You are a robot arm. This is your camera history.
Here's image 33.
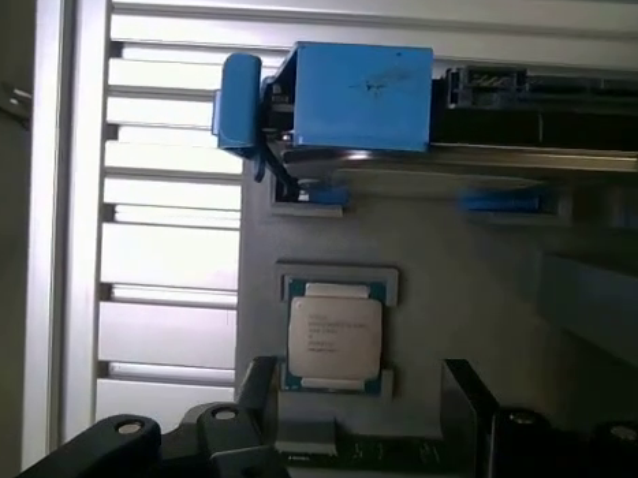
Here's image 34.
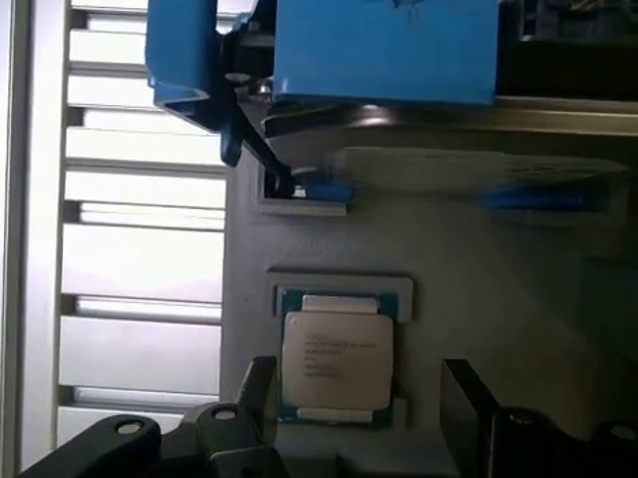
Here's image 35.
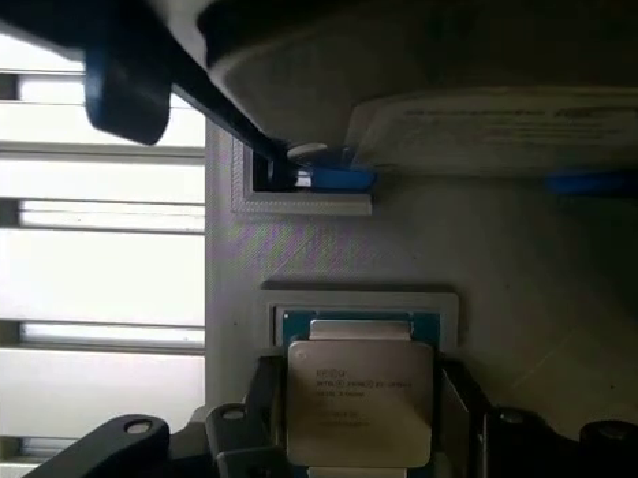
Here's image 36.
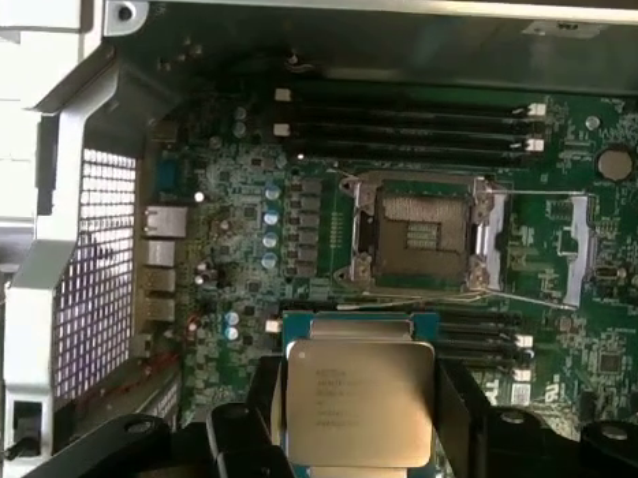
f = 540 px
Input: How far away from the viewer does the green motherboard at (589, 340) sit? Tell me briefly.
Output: 34 cm from the camera.
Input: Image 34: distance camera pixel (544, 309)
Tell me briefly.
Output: 22 cm.
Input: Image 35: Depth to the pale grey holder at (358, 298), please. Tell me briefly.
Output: Estimated at 16 cm.
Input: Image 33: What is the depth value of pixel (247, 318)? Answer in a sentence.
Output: The camera is 26 cm from pixel (247, 318).
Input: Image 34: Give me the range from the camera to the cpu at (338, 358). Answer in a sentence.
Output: Its depth is about 21 cm.
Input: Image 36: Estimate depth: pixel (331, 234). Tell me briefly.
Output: About 33 cm from the camera.
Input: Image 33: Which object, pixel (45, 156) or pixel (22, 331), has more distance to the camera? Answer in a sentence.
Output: Pixel (22, 331) is further away.
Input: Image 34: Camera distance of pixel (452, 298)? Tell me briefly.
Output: 22 cm or so.
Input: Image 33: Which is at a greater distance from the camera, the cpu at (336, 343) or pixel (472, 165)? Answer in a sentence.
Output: It's the cpu at (336, 343).
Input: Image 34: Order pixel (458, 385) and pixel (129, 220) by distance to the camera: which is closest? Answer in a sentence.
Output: Pixel (458, 385) is in front.
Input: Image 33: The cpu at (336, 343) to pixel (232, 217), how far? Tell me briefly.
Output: Just about 8 cm.
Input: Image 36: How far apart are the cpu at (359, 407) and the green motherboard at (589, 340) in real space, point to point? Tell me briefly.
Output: Roughly 26 cm.
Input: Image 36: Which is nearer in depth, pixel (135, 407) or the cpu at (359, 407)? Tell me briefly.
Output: The cpu at (359, 407), it seems.
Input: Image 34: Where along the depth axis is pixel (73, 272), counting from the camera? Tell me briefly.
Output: Looks like 23 cm.
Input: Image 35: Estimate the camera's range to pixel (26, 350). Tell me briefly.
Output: Approximately 18 cm.
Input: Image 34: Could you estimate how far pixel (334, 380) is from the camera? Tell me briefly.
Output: Estimated at 21 cm.
